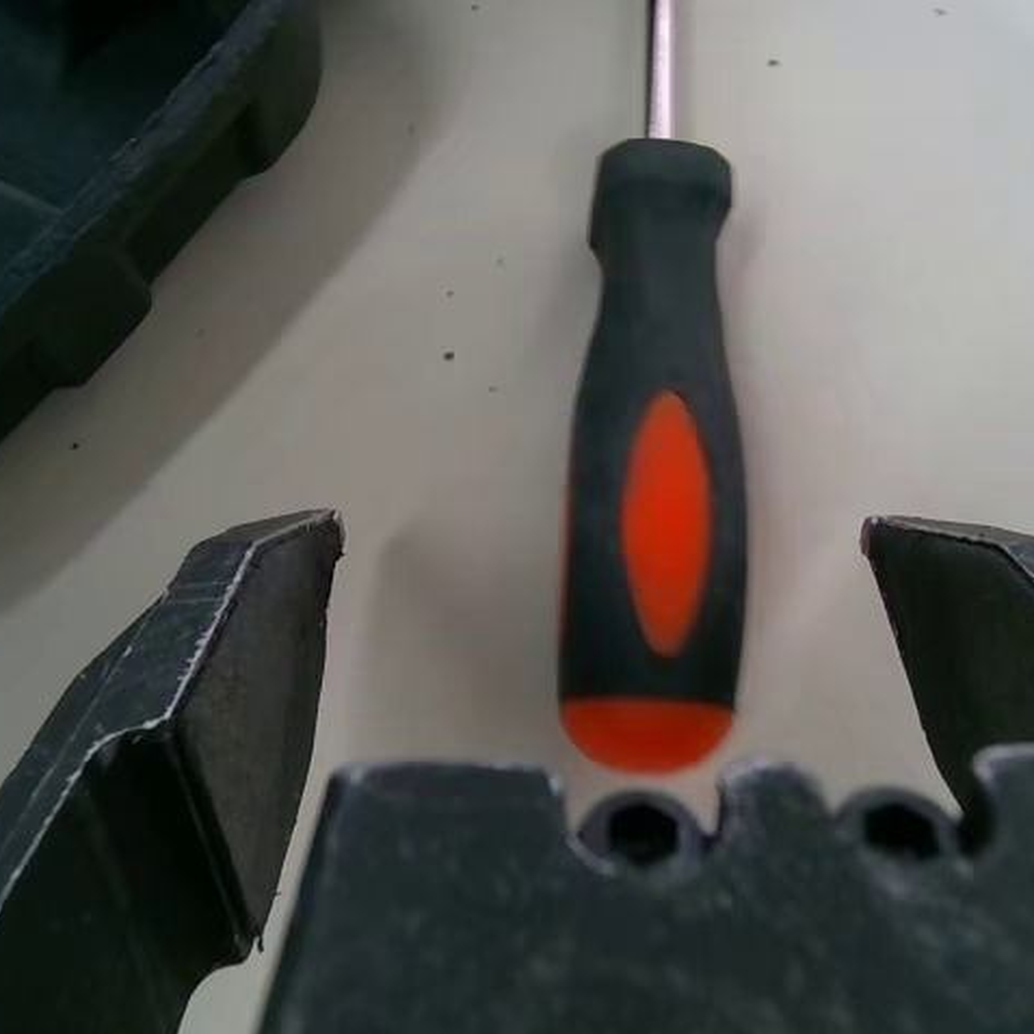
required jaw opening for the screwdriver handle: 23 millimetres
true length of the screwdriver handle: 93 millimetres
the screwdriver handle distance to camera: 113 millimetres
